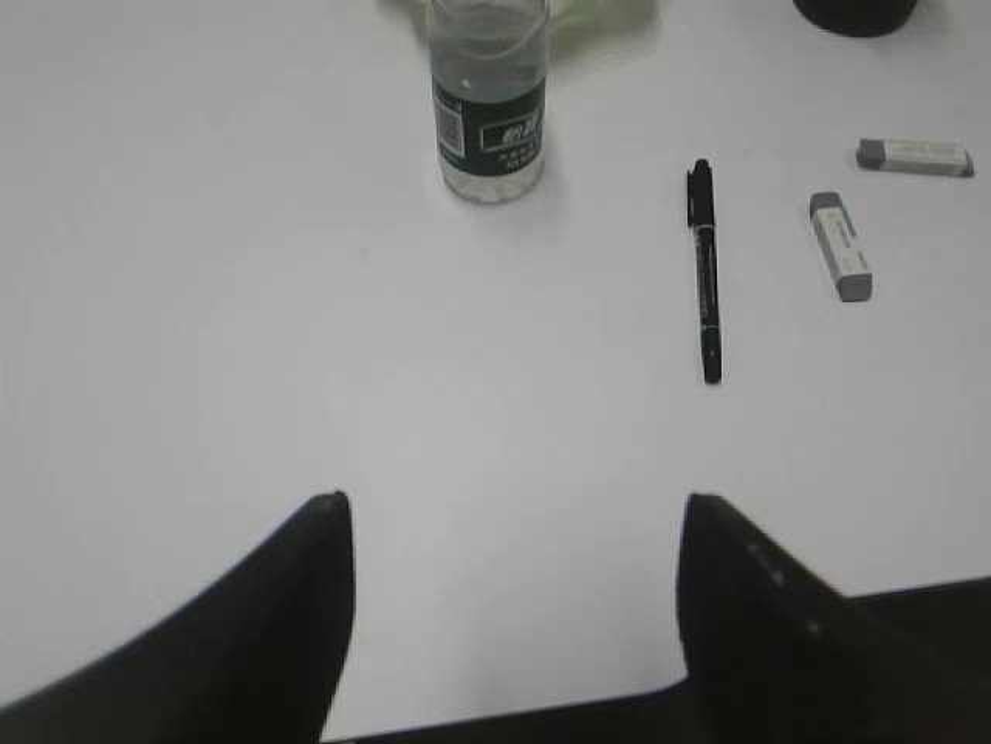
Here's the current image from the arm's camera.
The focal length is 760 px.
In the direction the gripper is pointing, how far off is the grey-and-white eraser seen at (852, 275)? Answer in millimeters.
about 283 mm
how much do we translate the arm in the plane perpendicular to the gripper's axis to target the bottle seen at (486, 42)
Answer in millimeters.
left by 9 mm, up by 79 mm
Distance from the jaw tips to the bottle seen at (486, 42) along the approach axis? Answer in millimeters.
about 274 mm
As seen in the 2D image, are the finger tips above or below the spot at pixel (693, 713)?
above
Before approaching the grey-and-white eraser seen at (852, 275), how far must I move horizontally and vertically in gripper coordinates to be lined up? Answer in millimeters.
right by 179 mm, down by 33 mm
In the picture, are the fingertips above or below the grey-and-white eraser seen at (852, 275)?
below
